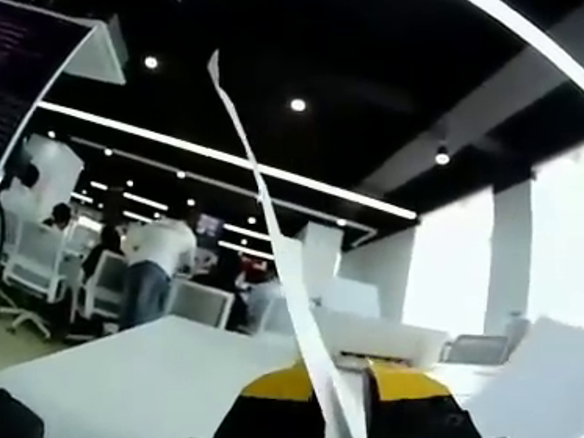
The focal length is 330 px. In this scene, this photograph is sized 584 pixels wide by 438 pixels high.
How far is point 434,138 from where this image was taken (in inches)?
123.57

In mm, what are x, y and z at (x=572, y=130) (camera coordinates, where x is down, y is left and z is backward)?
(-841, -2612, -2204)

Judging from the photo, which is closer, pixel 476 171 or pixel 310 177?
pixel 476 171

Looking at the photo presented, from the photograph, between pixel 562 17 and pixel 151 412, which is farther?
pixel 562 17

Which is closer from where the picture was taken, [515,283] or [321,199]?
[515,283]

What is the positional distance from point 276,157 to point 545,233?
11.565 feet

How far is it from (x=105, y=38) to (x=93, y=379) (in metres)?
2.983

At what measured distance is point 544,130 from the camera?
7.827 ft

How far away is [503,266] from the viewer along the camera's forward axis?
2949mm

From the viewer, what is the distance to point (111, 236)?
256.5 centimetres

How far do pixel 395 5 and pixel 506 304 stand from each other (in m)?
2.930

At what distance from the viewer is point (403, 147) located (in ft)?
11.525

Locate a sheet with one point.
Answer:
(553, 385)

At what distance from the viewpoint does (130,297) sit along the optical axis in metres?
2.131

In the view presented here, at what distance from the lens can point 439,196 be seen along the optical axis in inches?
173.61

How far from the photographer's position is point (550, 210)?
8.196ft

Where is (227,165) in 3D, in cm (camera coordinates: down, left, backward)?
(-86.9, 105.8, -529.0)

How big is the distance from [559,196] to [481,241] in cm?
120.1
